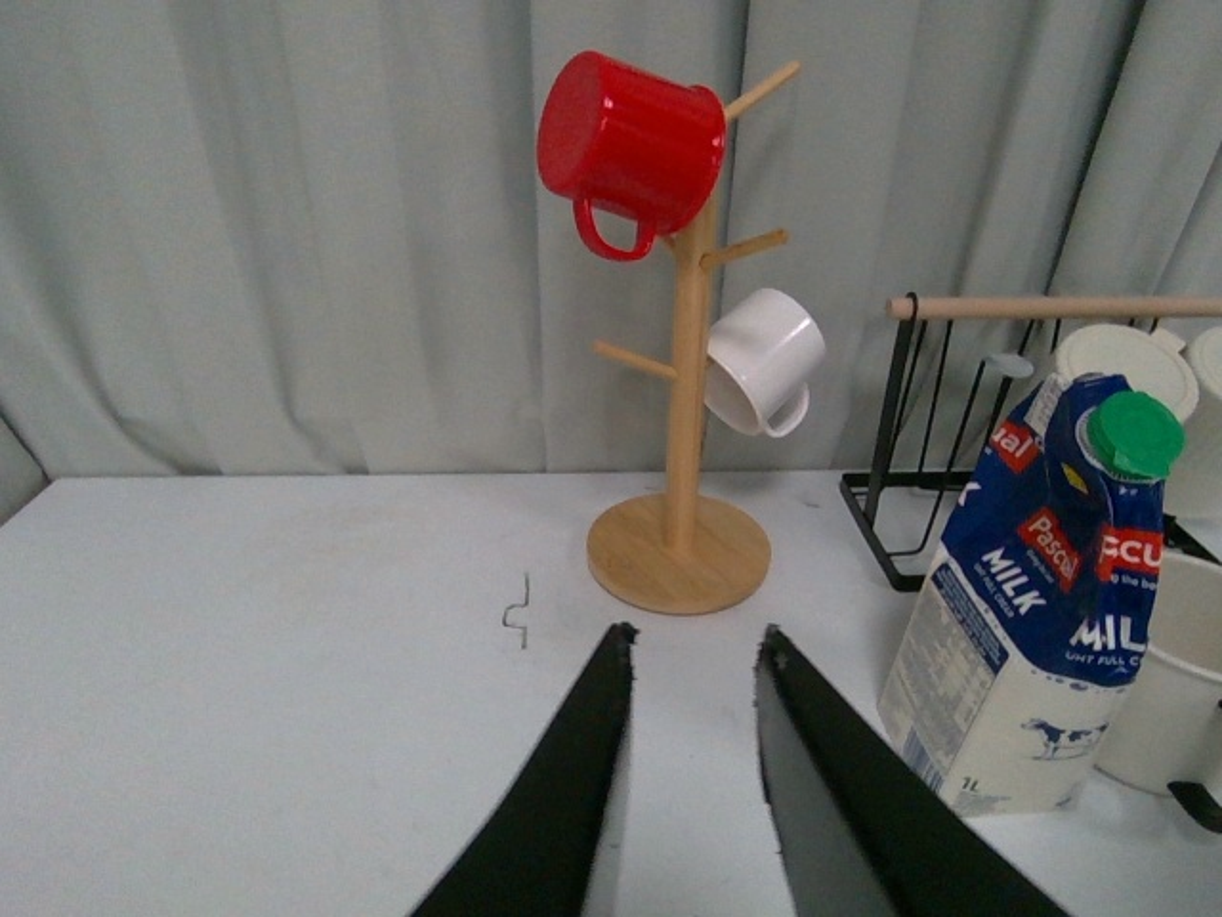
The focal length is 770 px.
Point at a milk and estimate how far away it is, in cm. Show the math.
Location: (1039, 610)
Opposite edges: (938, 547), (1149, 627)
Apparent size = √((1149 - 938)² + (627 - 547)²) = 226 px
Actual size ≈ 9.4 cm
Depth = focal length · actual size / apparent size = 770 · 9.4 / 226 = 32.0 cm
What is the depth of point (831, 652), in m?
0.45
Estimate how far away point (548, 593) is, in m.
0.50
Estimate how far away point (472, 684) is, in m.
0.43
